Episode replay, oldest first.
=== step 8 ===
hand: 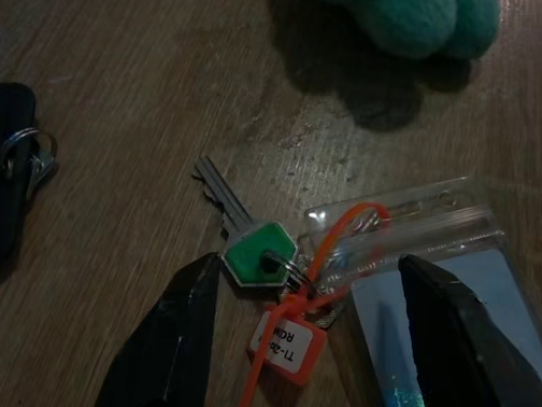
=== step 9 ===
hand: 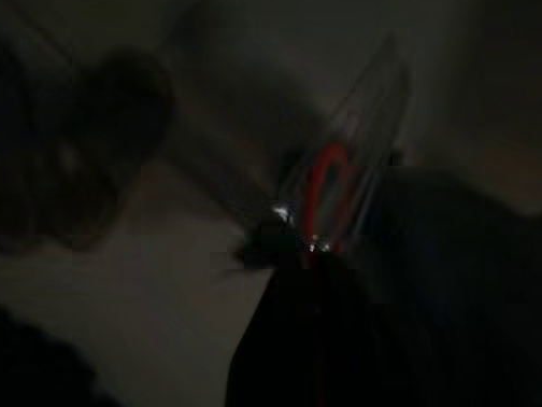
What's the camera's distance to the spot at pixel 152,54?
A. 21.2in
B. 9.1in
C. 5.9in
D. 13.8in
A.

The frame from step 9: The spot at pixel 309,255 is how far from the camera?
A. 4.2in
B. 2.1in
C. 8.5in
A.

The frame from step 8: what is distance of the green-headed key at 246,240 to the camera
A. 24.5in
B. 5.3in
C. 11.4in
B.

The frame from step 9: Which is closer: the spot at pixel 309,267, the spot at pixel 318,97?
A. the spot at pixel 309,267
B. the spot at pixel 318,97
A.

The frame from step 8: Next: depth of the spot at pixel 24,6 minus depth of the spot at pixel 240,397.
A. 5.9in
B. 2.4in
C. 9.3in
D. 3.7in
B.

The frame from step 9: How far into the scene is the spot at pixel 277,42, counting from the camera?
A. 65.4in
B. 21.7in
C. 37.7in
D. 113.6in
B.

